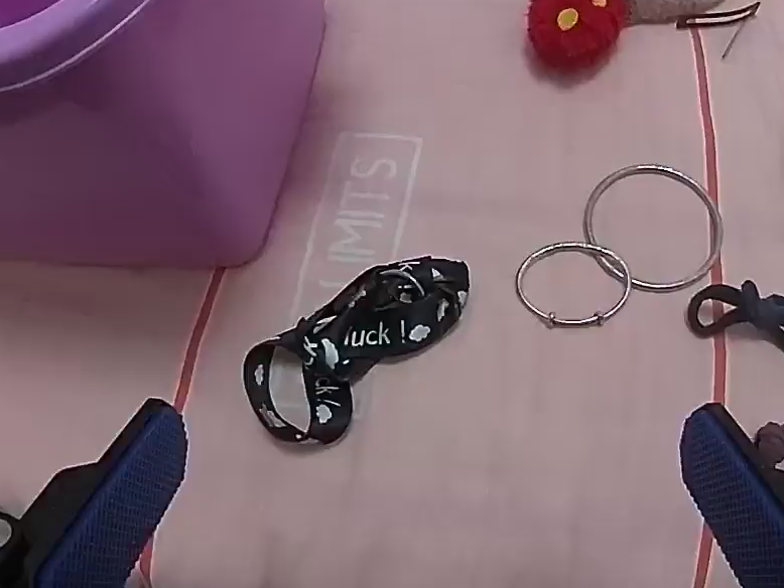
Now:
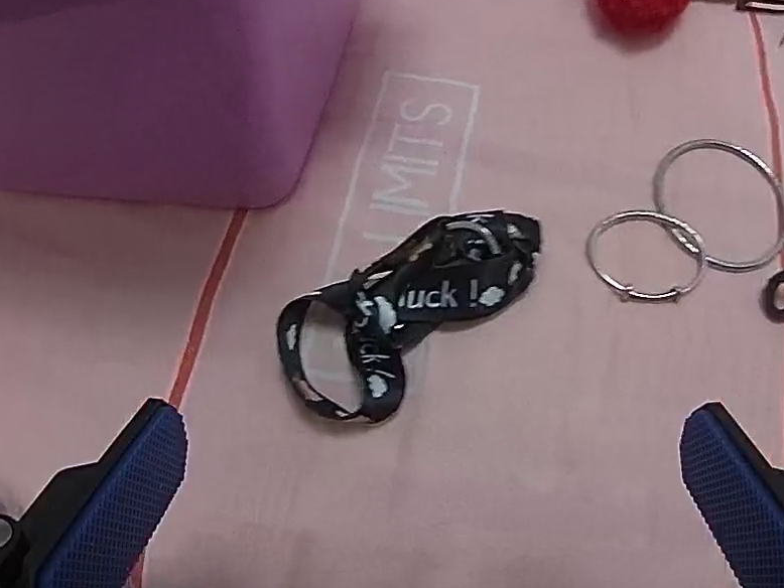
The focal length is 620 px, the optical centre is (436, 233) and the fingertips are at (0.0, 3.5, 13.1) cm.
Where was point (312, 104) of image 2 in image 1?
[272, 172]
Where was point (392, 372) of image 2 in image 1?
[339, 401]
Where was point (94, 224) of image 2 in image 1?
[104, 284]
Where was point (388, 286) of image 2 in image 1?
[333, 329]
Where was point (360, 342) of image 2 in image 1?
[315, 377]
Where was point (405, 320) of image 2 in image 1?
[349, 357]
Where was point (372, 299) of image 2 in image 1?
[317, 342]
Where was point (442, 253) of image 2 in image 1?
[380, 297]
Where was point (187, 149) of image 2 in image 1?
[164, 226]
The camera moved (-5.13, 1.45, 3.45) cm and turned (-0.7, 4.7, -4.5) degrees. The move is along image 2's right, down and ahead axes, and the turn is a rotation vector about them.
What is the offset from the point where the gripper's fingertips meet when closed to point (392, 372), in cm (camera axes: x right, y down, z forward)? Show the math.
Match in image 1: (339, 401)
Lens distortion: small
Without the rotation = (339, 401) rotated by (0.7, -4.7, 4.5) degrees = (274, 385)
Shift in x = 274 − 392 = -118 px
Pixels from centre = 274 − 436 = -162 px
Depth = (focal length × move right − pixels from centre × move ahead) ÷ shift = (620 × (-5.13) − (-162) × 3.45) ÷ (-118) = (-3180.6 − (-558.9)) ÷ (-118) = -2621.7 ÷ (-118) = 22.2 cm
Right of the camera = (x − centre x) × depth ÷ focal length = (392 − 436) × 22.2 ÷ 620 = -1.6 cm
Down from the camera = (y − centre y) × depth ÷ focal length = (372 − 233) × 22.2 ÷ 620 = 5.0 cm
Offset = (right, down, depth) − fingertips = (-1.6, 5.0, 22.2) − (0.0, 3.5, 13.1) = (-1.6, 1.5, 9.1) cm
Between the fingers? no
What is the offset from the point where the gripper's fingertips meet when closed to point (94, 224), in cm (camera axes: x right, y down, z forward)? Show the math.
Match in image 1: (104, 284)
Lens distortion: too large to triangulate
Depth ≈ 25.0 cm
Right of the camera ≈ -15.5 cm
Down from the camera ≈ -0.4 cm
Offset = (right, down, depth) − fingertips = (-15.5, -0.4, 25.0) − (0.0, 3.5, 13.1) = (-15.5, -3.9, 11.9) cm
Between the fingers? no
